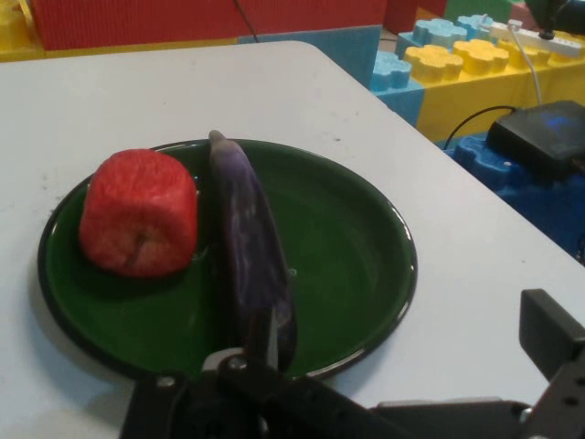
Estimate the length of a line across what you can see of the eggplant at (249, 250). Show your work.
Actual span ≈ 3.1 cm
Edge pixels: (227, 254), (280, 245)
Span in pixels = sqrt((280 - 227)^2 + (254 - 245)^2) = 54 px
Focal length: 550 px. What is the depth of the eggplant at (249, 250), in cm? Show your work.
Depth = focal length * actual span / span in pixels = 550 * 3.1 / 54 = 31.6 cm
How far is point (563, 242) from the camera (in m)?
1.027
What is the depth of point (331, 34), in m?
1.010
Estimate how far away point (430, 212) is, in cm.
43.3
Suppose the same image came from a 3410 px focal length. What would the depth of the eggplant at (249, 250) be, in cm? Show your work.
Depth = focal length * actual span / span in pixels = 3410 * 3.1 / 54 = 195.8 cm
